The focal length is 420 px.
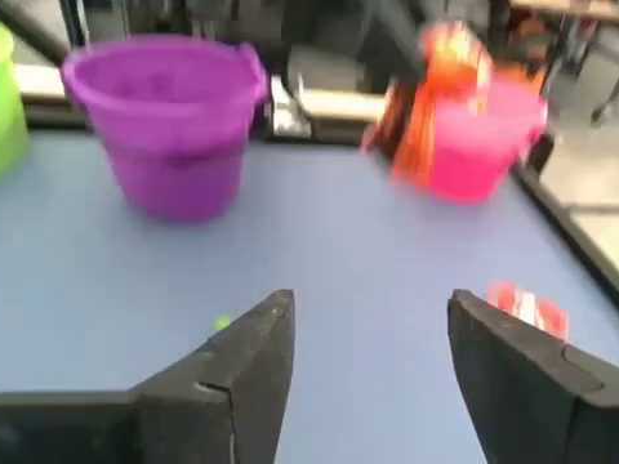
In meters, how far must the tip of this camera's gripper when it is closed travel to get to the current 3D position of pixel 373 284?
0.279

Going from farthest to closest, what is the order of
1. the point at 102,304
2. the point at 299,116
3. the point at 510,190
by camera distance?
the point at 299,116 > the point at 510,190 > the point at 102,304

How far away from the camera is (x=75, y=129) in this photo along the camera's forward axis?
52.7 cm

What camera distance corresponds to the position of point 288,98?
2.040ft

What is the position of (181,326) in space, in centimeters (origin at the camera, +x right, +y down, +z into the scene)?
(-9.8, 7.3, 32.7)

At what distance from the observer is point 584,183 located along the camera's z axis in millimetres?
2344

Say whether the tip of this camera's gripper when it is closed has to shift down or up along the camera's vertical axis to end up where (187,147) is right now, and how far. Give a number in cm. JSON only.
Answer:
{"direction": "up", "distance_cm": 8.7}

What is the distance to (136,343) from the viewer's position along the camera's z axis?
1.024ft

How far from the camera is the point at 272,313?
0.289ft

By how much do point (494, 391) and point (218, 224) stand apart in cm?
36.7

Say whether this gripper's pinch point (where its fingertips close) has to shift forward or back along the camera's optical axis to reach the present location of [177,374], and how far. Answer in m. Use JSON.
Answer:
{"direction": "back", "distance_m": 0.045}

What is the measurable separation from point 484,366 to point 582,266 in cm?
43.5

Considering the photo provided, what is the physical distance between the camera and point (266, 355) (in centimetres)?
7.4

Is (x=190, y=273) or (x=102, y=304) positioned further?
(x=190, y=273)

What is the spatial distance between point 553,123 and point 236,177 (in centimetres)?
329.3

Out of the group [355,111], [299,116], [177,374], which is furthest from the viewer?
[355,111]

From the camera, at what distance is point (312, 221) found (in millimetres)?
443

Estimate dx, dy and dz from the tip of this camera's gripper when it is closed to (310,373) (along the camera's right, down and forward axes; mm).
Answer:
(-16, 85, 199)

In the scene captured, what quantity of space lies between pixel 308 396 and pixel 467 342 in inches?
8.86

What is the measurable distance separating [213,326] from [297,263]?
0.328 feet

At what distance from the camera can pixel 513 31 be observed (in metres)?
2.645

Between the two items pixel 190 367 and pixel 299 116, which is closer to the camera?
pixel 190 367

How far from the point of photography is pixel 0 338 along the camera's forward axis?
0.305 metres

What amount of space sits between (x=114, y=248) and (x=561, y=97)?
3.985 metres

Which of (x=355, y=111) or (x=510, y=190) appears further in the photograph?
(x=355, y=111)

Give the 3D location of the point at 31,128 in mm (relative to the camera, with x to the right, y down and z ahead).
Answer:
(-335, -125, 522)

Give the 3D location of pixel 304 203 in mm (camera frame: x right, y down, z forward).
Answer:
(-4, -32, 466)
